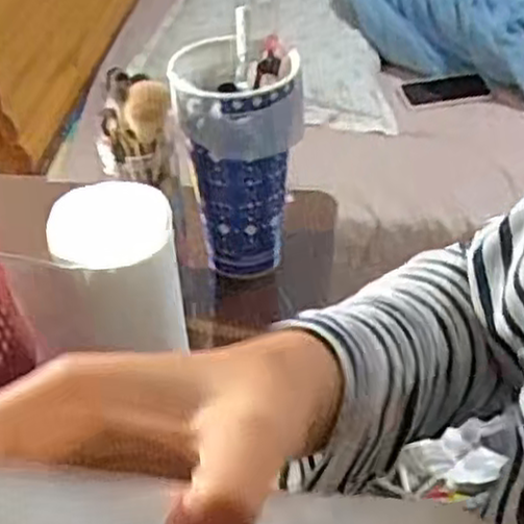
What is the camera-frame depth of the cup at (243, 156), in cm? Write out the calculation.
Edge pixels: (222, 35), (265, 276)
Physical size across the view ≈ 18.2 cm
Apparent size = √((265 - 222)² + (276 - 35)²) = 245 px
Focal length ≈ 780 px
Depth = focal length · physical size / apparent size = 780 · 18.2 / 245 = 57.9 cm
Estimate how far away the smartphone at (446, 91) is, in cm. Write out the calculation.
Edge pixels: (404, 95), (487, 84)
Physical size across the view ≈ 15.4 cm
Apparent size = √((487 - 404)² + (95 - 84)²) = 84 px
Depth = focal length · physical size / apparent size = 780 · 15.4 / 84 = 143.0 cm
